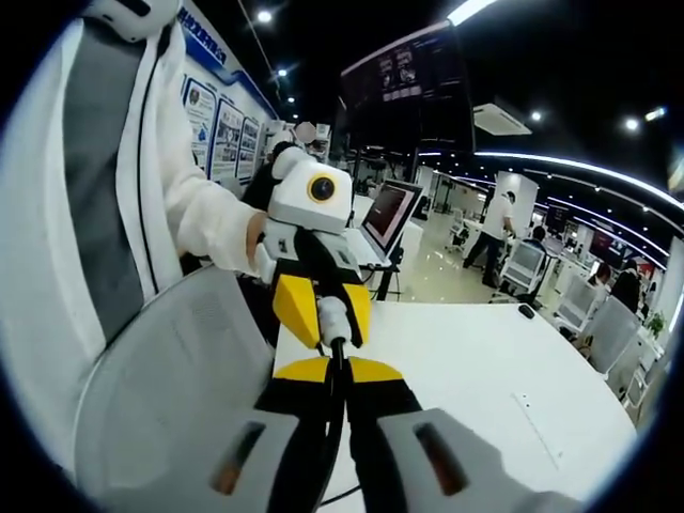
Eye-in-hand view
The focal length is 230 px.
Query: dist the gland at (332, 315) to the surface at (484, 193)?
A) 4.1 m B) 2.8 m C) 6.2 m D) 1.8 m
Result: C
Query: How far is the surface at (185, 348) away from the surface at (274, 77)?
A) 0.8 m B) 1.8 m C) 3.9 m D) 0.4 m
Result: C
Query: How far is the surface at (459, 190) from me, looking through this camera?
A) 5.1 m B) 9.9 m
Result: A
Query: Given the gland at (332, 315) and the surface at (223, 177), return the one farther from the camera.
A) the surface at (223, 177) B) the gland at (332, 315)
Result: A
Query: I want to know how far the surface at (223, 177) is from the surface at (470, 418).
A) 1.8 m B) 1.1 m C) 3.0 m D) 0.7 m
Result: C
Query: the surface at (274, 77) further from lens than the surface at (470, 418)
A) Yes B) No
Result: A
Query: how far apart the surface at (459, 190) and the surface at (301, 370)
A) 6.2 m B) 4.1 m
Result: A
